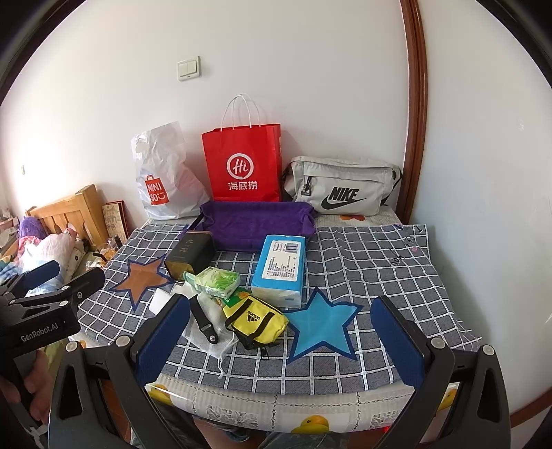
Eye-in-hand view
[request] Figure out whether the spot at column 321, row 372 or the spot at column 446, row 192 is nearer the camera.
[reply] spot at column 321, row 372
[request] Compute the depth of the spot at column 374, row 217 in camera coordinates. (Unit: centimetres) Just the number.
[reply] 66.1
[request] Camera distance of the spot at column 235, row 395, in centimetres? Just the number.
[reply] 24.9
[request] Tell me the distance from the viewpoint to the spot at column 212, row 137. (Unit: centimetres) Just the number.
[reply] 58.0
[request] What's the camera's distance to the spot at column 322, row 87, in centimetres? Just the number.
[reply] 58.0
[request] Is distance camera to the spot at column 264, row 123 smaller than 110 centimetres? Return a boolean.
[reply] true
[request] how far away is the spot at column 446, row 192 from the spot at column 235, row 395
(Unit: centimetres) Just the number.
[reply] 74.5
[request] Give me the direct distance from the spot at column 321, row 372 to the spot at column 212, row 137. (Unit: centimetres) Just the number.
[reply] 65.5
